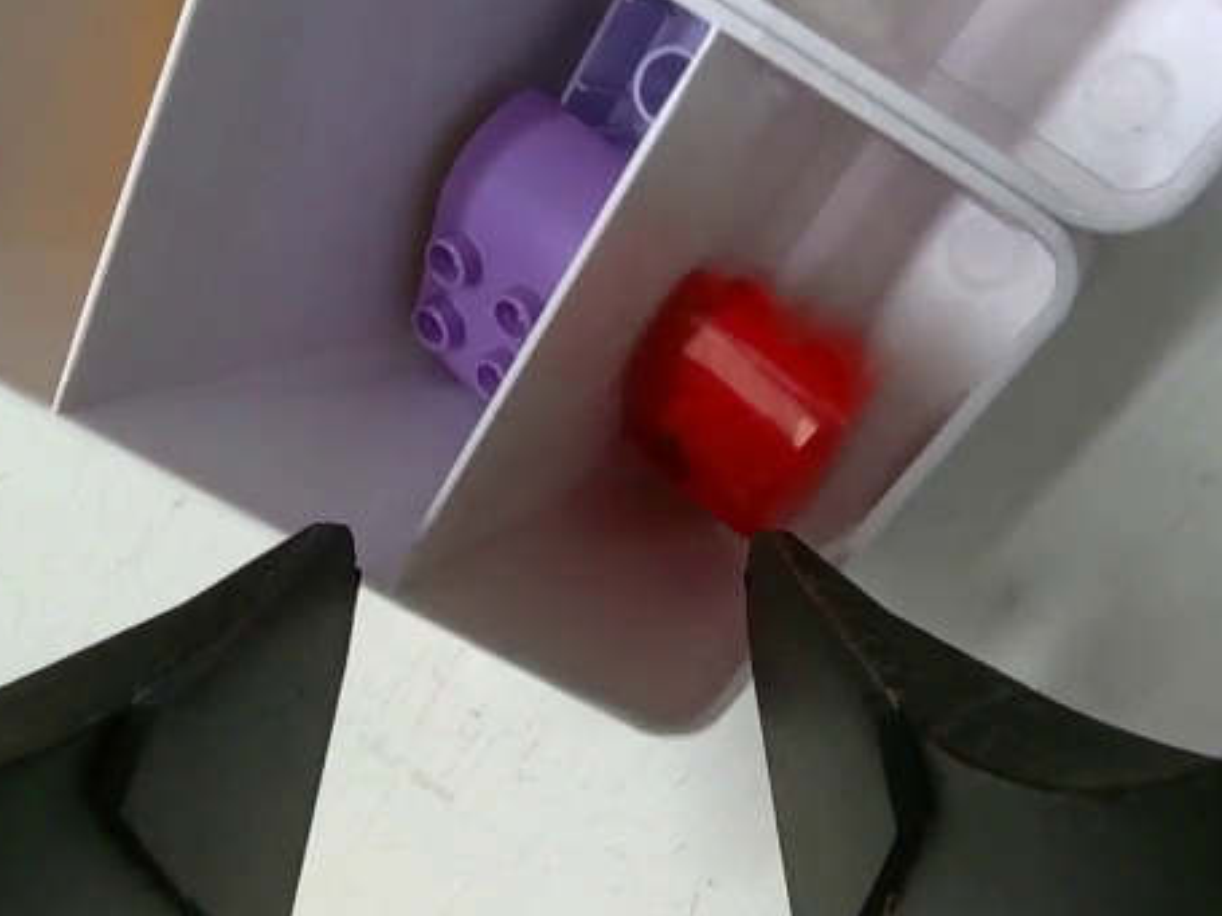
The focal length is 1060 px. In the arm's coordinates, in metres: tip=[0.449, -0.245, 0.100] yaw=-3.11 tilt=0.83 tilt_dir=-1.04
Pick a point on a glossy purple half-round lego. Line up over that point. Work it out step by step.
Glossy purple half-round lego: pixel (439, 329)
Going straight down, the gripper lands at: (665, 493)
Gap right in the image: about -0.044 m
Gap up in the image: about 0.027 m
Image right, in the arm's axes = (cos(yaw), sin(yaw)) = (cos(-3.11), sin(-3.11)) = (-1.000, -0.032)
Image up, in the arm's axes = (-sin(yaw), cos(yaw)) = (0.032, -1.000)
Move = gap right * image right + gap up * image up = -0.044 * (-1.000, -0.032) + 0.027 * (0.032, -1.000) = (0.045, -0.026) m
Target = tip + move = (0.449, -0.245) + (0.045, -0.026) = (0.494, -0.271) m
Length of the move = sqrt(0.045^2 + (-0.026)^2) = 0.052 m
Lined up already (within 0.02 m)? 0.052 >= 0.02, so no
